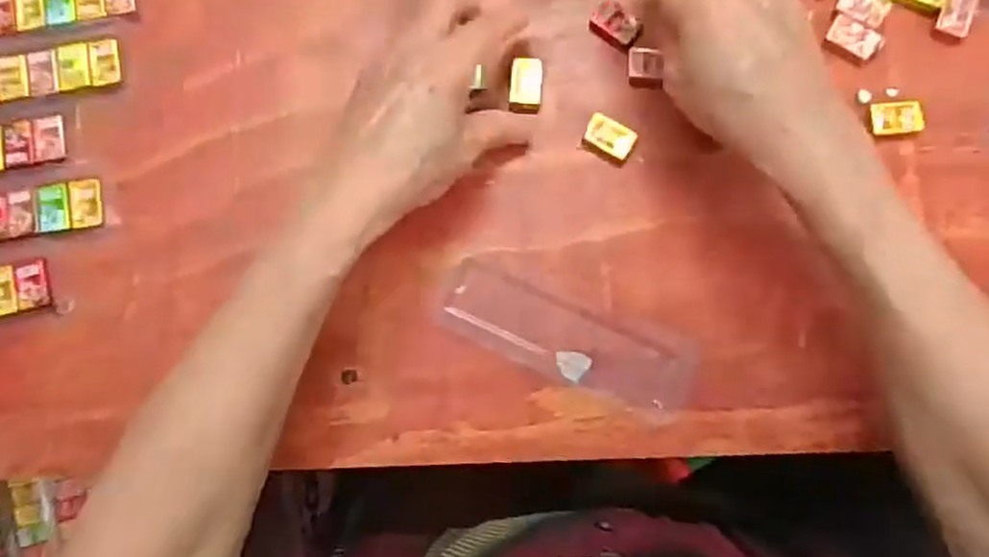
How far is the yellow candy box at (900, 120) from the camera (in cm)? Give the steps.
Edge pixels: (869, 120), (924, 116)
Real size ≈ 2.9 cm
Apparent size = sqrt((924 - 869)^2 + (120 - 116)^2) = 55 px
Focal length ≈ 770 px
Depth = focal length * real size / apparent size = 770 * 2.9 / 55 = 40.6 cm
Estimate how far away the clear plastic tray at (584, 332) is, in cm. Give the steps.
Edge pixels: (441, 288), (692, 391)
Real size ≈ 14.0 cm
Apparent size = sqrt((692 - 441)^2 + (391 - 288)^2) = 271 px
Depth = focal length * real size / apparent size = 770 * 14.0 / 271 = 39.8 cm
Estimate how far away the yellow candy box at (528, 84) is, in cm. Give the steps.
Edge pixels: (527, 57), (523, 112)
Real size ≈ 3.0 cm
Apparent size = sqrt((527 - 523)^2 + (112 - 57)^2) = 55 px
Depth = focal length * real size / apparent size = 770 * 3.0 / 55 = 42.0 cm
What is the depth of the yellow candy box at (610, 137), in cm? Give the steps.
Edge pixels: (587, 124), (632, 149)
Real size ≈ 2.8 cm
Apparent size = sqrt((632 - 587)^2 + (149 - 124)^2) = 51 px
Depth = focal length * real size / apparent size = 770 * 2.8 / 51 = 42.3 cm
